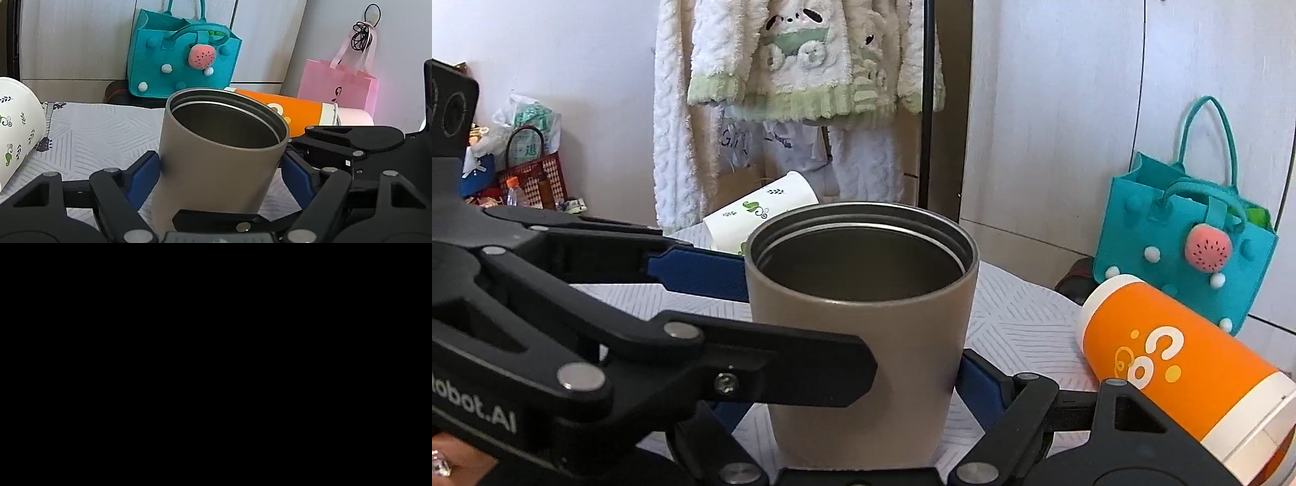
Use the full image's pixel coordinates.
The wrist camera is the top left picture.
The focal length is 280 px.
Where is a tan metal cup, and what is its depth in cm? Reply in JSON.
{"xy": [220, 159], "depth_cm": 13.2}
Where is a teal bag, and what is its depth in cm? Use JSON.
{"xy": [183, 62], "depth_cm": 71.8}
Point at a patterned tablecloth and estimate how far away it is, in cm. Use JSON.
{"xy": [96, 137], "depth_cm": 26.9}
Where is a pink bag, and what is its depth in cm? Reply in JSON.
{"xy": [342, 88], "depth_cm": 87.0}
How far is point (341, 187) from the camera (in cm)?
8.7
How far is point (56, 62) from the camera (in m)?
0.732
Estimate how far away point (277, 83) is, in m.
1.220
